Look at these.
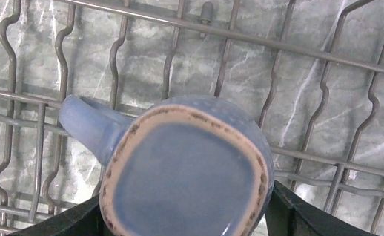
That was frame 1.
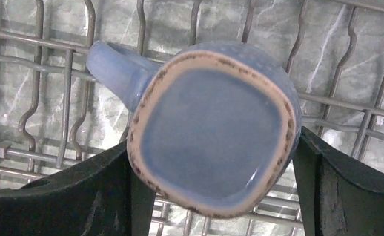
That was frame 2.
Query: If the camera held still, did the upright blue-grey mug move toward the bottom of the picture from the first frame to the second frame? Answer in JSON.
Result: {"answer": "no"}
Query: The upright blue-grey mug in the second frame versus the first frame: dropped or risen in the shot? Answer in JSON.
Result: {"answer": "risen"}
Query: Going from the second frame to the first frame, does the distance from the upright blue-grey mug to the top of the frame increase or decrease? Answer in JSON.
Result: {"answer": "increase"}
